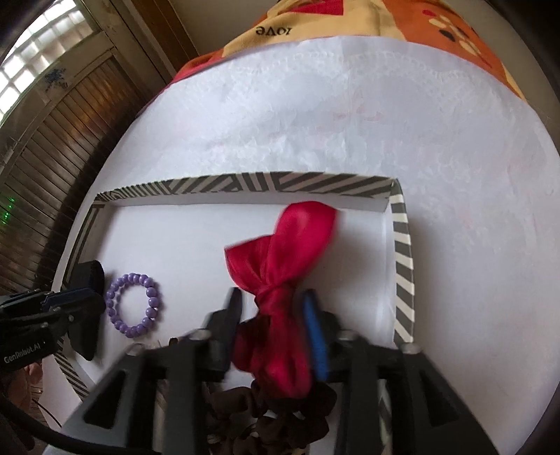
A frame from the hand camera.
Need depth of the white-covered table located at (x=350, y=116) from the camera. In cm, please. 16.4
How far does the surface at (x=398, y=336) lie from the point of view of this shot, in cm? 8.4
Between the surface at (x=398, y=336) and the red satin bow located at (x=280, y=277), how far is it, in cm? 7.0
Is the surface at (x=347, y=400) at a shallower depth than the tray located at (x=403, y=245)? Yep
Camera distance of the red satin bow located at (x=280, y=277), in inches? 4.4
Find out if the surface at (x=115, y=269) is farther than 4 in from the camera Yep
